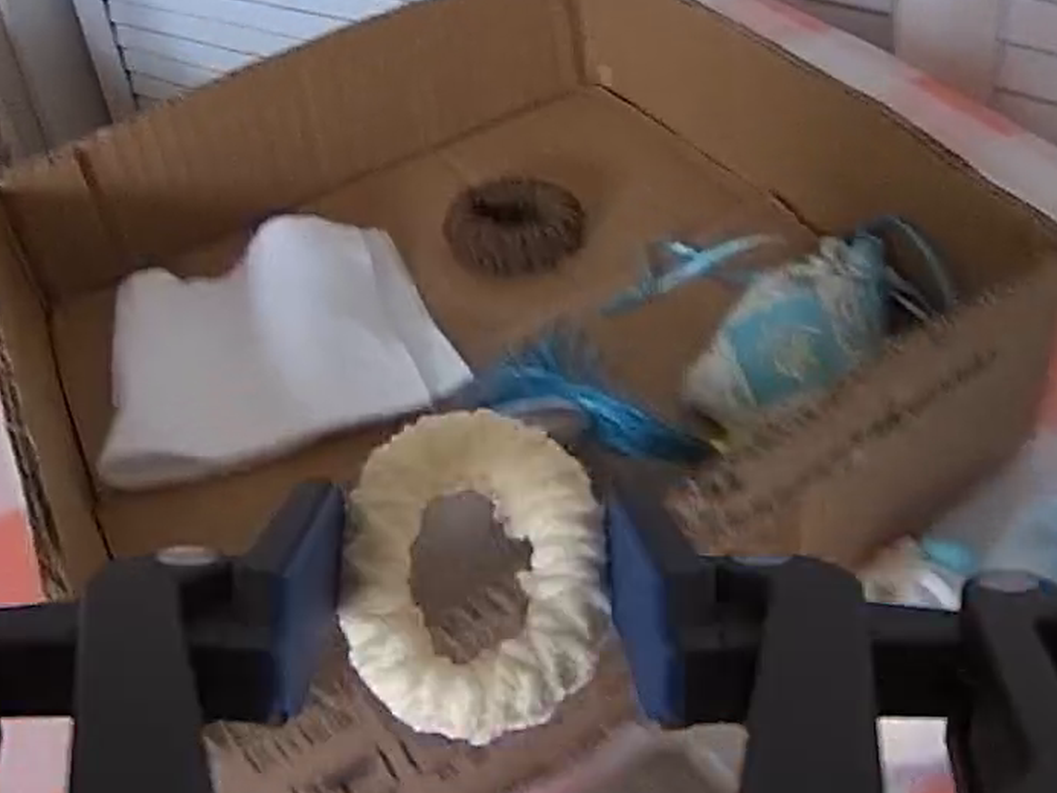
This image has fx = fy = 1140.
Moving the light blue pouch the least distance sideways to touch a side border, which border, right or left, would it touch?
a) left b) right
b
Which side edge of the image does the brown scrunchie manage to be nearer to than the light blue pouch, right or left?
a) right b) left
b
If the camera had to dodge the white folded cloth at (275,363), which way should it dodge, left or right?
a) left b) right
b
